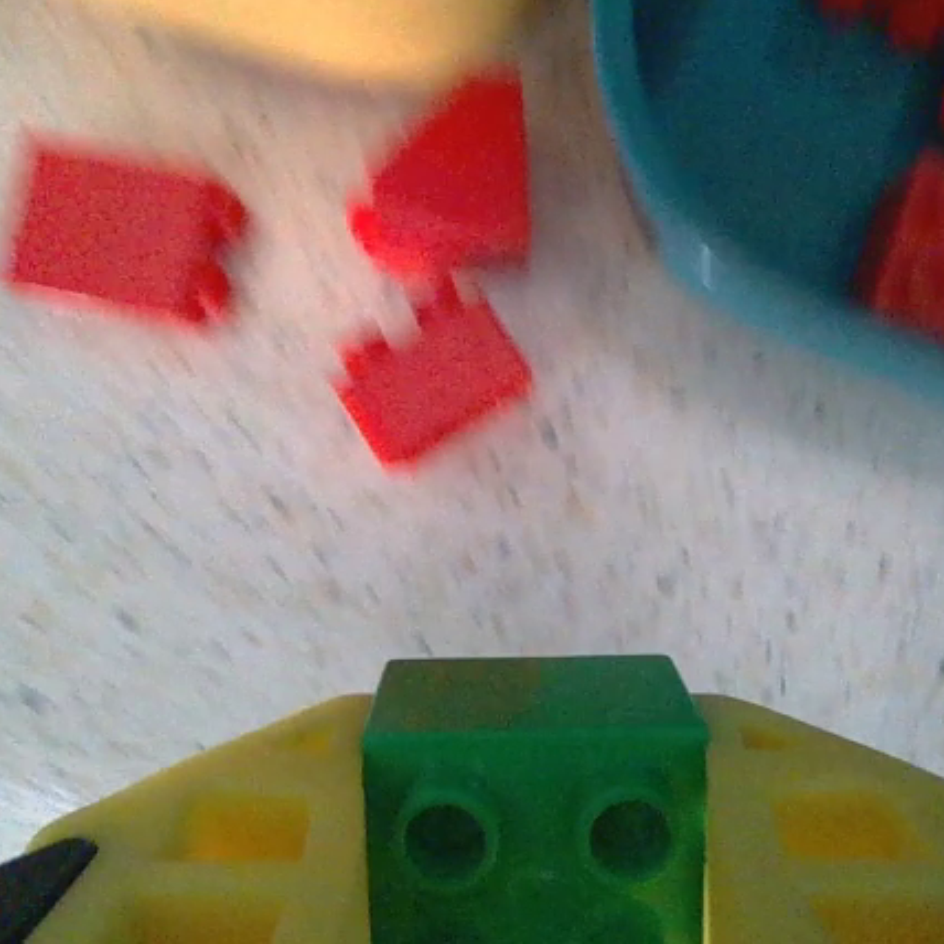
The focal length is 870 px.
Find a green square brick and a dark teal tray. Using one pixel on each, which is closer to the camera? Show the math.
Green square brick: at (534, 784), depth ≈ 7.4 cm
Dark teal tray: at (766, 122), depth ≈ 18.3 cm
Depths: 7.4 < 18.3
Closer: green square brick
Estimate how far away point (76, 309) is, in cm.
18.4
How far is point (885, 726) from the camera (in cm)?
18.3
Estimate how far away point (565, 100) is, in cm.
18.5
